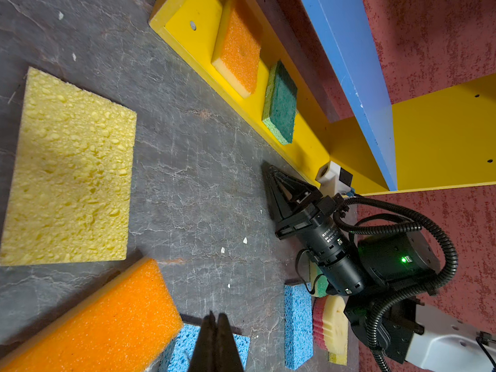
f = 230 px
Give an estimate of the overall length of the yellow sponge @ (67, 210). Approximately 4.7 inches
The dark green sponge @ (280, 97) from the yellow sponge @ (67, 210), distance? Approximately 13.4 inches
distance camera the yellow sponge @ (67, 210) Approximately 6.2 inches
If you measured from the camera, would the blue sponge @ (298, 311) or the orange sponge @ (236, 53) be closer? The orange sponge
